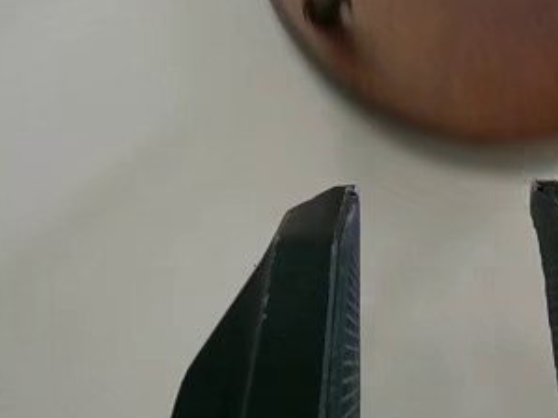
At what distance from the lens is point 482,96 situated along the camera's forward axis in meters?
0.148

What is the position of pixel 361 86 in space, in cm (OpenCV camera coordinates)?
(1.7, -2.5, 14.8)

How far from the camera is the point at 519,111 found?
14.8 cm

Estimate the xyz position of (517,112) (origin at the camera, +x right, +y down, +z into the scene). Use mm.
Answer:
(49, -20, 148)

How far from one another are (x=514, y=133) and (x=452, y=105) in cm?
1.4

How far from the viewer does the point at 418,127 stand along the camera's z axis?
0.152 m

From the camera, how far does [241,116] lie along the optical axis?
162mm

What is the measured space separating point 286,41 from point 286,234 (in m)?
0.092

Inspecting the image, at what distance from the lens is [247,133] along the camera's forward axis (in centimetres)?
16.1

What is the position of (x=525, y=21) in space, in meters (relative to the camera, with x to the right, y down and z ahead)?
(0.053, -0.040, 0.150)

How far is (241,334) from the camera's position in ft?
0.230

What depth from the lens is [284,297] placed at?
0.237ft

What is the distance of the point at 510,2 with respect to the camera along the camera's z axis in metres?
0.150

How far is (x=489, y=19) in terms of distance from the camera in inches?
5.90
